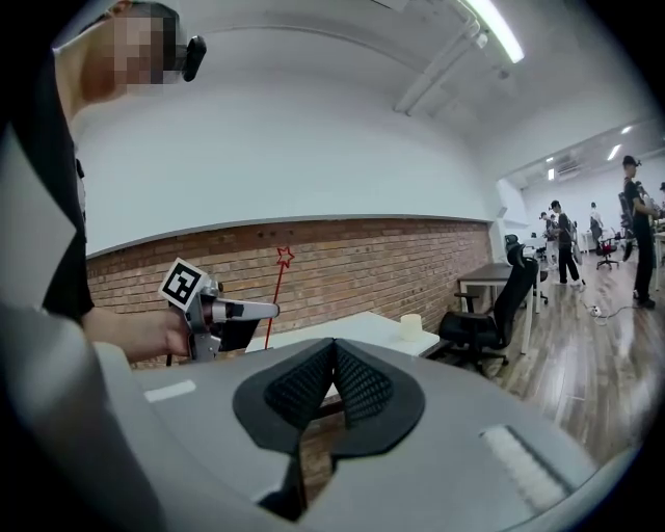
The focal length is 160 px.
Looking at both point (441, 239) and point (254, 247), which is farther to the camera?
point (441, 239)

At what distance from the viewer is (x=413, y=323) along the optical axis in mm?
574

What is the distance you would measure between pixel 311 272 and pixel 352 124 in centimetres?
128.6

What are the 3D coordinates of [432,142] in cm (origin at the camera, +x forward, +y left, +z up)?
(144.2, -119.0, 146.3)

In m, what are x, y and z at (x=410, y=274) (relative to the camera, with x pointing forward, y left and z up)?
(1.267, -0.654, -0.101)

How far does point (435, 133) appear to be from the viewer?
1.523m

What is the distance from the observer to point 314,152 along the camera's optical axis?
0.937 m

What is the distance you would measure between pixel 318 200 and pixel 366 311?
0.826 meters

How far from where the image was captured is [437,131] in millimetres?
1556

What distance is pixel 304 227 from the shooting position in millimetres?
1010

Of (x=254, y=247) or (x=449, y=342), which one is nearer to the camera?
(x=254, y=247)

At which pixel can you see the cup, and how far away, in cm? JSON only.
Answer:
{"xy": [410, 324], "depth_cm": 57.7}

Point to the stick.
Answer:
(275, 287)

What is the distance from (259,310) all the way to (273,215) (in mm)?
724

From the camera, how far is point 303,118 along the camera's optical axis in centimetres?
93.6

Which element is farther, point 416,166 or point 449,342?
point 449,342

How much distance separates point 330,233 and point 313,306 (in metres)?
0.501

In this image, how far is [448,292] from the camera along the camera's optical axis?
4.692 feet

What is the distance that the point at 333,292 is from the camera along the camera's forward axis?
1.032 meters
